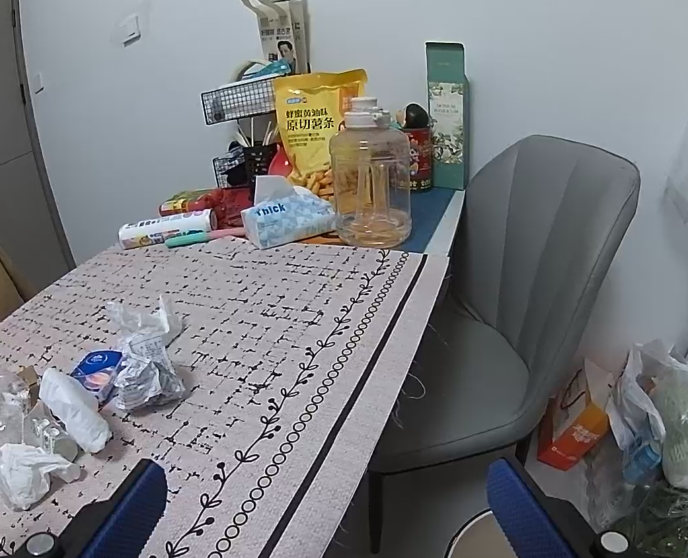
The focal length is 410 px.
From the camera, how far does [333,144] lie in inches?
23.32

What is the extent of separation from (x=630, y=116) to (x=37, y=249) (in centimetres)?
236.8

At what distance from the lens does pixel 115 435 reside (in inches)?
12.17

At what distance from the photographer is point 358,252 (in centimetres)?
61.5

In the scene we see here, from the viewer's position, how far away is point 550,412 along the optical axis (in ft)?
3.581

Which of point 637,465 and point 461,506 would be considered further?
point 461,506

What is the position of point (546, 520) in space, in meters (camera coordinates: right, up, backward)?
(0.047, -0.052, -0.071)

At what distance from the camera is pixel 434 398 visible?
0.736 meters

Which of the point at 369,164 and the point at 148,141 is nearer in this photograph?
the point at 369,164

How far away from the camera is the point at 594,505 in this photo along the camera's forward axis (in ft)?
2.725

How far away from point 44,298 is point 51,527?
0.525m

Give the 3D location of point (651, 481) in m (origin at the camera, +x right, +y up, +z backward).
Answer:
(0.722, -0.422, -0.646)

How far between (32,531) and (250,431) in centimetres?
21.6

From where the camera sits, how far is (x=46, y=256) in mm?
1666

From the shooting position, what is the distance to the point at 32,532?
0.206 m

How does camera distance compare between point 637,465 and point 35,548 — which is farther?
point 637,465

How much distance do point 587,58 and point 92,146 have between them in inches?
68.51
